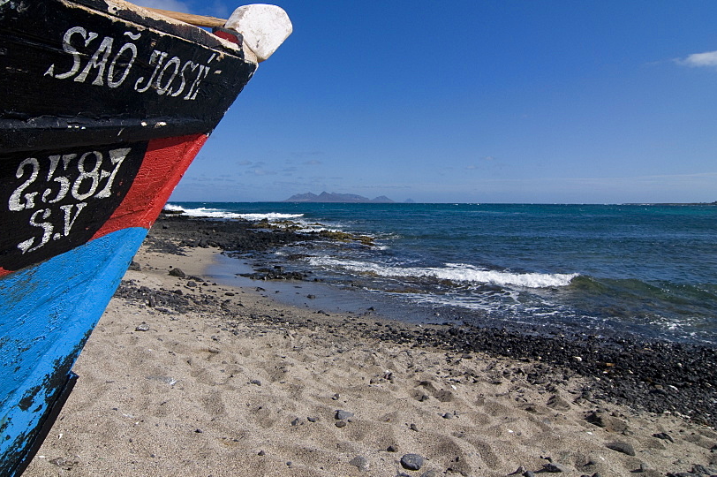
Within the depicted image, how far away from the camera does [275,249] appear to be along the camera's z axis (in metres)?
20.4

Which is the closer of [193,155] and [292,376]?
[193,155]

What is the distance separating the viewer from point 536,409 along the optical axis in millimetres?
4889

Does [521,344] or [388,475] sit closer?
[388,475]

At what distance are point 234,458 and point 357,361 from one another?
2.82 meters

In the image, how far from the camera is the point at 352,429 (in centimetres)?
385

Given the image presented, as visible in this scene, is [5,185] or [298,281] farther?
[298,281]

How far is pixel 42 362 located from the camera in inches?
86.5

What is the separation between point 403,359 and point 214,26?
4.93 metres

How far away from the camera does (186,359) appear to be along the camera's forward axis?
16.4 ft

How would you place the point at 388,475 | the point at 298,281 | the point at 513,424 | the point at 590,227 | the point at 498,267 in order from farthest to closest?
the point at 590,227
the point at 498,267
the point at 298,281
the point at 513,424
the point at 388,475

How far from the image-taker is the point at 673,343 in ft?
26.4

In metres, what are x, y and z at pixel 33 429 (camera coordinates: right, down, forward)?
(-1.72, 1.01, 2.31)

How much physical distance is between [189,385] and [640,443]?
4.18 metres

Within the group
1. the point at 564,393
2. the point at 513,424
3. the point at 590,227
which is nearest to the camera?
the point at 513,424

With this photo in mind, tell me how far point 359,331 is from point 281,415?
147 inches

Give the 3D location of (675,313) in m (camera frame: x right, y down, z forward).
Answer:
(6.75, 1.58, 10.21)

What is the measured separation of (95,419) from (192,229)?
27.4 metres

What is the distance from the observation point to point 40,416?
7.64 ft

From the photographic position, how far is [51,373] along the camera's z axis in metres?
2.30

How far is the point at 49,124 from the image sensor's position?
1.45 m

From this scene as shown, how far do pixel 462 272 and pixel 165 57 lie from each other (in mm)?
13139

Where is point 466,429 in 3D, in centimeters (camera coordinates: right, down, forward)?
(95, 170, 416)
